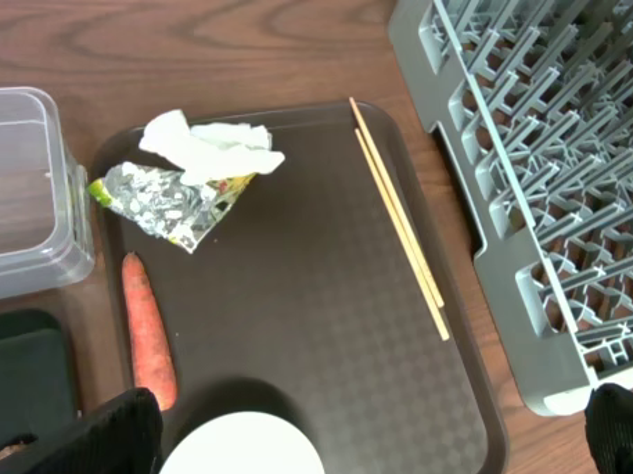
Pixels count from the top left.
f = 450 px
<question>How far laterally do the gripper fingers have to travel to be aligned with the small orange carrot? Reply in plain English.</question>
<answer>Measured sideways from the fingers, the position of the small orange carrot is 17.3 cm left.</answer>
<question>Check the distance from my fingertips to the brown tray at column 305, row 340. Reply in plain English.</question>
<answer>The gap between the jaw tips and the brown tray is about 32.1 cm.</answer>
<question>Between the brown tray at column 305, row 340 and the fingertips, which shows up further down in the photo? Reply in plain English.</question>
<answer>The fingertips are further down in the photo.</answer>
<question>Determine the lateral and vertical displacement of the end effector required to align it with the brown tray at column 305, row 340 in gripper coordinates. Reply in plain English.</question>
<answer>The sideways and vertical offset from the gripper's axis to the brown tray at column 305, row 340 is 6.2 cm left and 18.0 cm down.</answer>
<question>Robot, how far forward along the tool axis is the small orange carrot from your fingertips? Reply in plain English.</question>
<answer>Only counting the approach direction, the small orange carrot is forward of the fingertip plane by 20.6 cm.</answer>
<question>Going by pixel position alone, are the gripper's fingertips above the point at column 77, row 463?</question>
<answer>Yes.</answer>
